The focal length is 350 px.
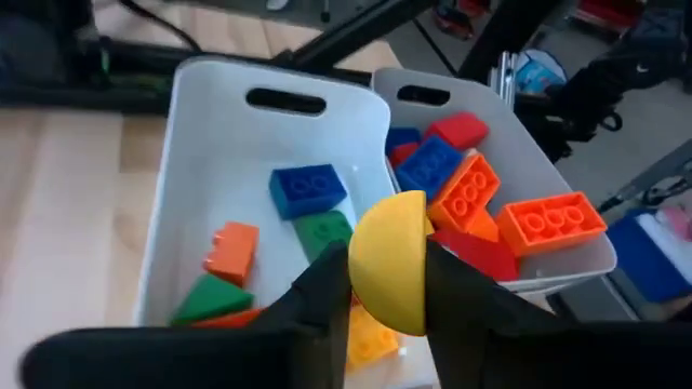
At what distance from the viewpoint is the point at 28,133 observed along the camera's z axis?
8.96 inches

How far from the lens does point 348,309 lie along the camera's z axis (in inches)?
3.48

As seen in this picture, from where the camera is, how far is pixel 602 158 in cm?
245.1

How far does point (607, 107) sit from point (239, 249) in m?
0.53

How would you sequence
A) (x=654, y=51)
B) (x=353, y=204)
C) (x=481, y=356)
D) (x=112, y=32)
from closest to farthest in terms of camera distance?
(x=481, y=356)
(x=353, y=204)
(x=112, y=32)
(x=654, y=51)

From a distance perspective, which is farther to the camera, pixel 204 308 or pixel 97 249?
pixel 97 249

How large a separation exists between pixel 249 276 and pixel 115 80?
18.3 cm

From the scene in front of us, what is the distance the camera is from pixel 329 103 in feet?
0.86

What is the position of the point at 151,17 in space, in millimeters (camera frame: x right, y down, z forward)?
(-185, -169, 324)

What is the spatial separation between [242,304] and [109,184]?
12.7 cm

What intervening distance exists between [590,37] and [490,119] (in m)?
4.49

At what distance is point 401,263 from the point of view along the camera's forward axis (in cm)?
9.0

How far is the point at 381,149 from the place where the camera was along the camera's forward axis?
25.6 cm

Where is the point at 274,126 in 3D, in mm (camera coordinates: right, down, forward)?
(-58, -55, 269)

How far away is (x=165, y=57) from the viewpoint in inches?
10.98

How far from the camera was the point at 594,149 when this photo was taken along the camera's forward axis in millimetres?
2490

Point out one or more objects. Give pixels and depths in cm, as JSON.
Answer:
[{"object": "small-block tray", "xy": [195, 129], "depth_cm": 22.9}]

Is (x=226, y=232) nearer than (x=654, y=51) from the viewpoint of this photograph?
Yes
